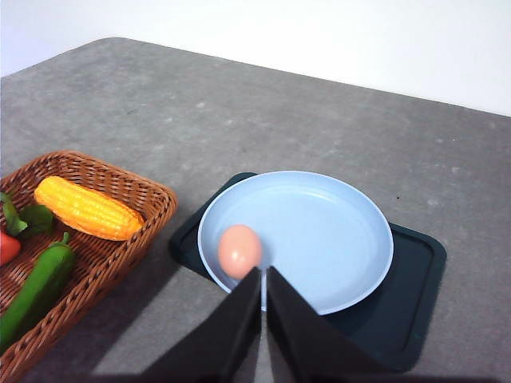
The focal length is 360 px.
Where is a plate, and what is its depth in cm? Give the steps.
Position in the image: (325, 235)
Edge pixels: (203, 216), (391, 260)
Size in the image = √((391 - 203)² + (260 - 216)²) = 193 px
True size ≈ 19.7 cm
Distance from the camera = focal length × true size / size in the image = 360 × 19.7 / 193 = 36.7 cm
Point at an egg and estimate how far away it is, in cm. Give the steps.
Position in the image: (240, 249)
Edge pixels: (221, 267), (255, 233)
Size in the image = √((255 - 221)² + (267 - 233)²) = 48 px
True size ≈ 4.6 cm
Distance from the camera = focal length × true size / size in the image = 360 × 4.6 / 48 = 34.5 cm
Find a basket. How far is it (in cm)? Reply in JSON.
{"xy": [105, 177], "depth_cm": 41.3}
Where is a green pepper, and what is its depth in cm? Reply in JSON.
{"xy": [46, 281], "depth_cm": 32.5}
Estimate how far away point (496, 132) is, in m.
0.58
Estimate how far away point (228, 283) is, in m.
0.34
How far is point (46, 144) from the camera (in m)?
0.56
